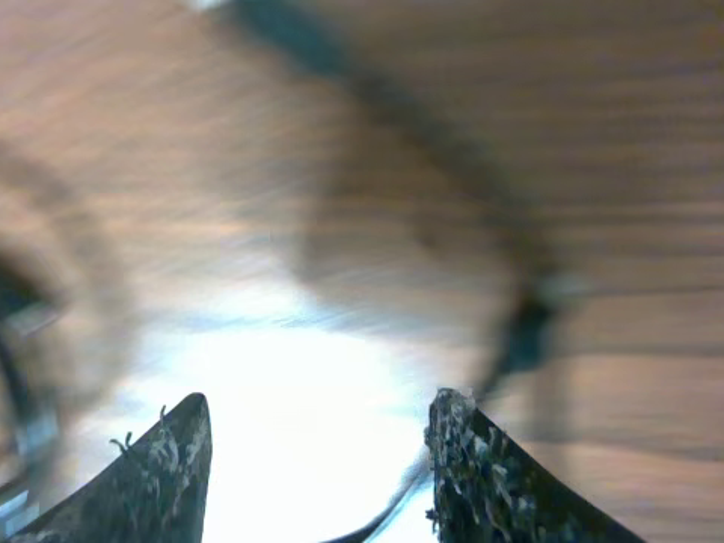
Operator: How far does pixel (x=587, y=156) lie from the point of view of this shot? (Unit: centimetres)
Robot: Depth: 13.2 cm.
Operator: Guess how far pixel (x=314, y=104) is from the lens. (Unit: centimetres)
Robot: Close to 13.0 cm.
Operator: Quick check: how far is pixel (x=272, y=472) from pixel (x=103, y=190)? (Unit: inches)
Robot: About 3.8 in apart.
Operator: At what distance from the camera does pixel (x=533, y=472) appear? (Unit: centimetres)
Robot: 7.3 cm from the camera.
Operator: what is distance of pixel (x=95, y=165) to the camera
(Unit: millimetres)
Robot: That's 133 mm.
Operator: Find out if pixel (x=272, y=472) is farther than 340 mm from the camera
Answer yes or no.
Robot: no
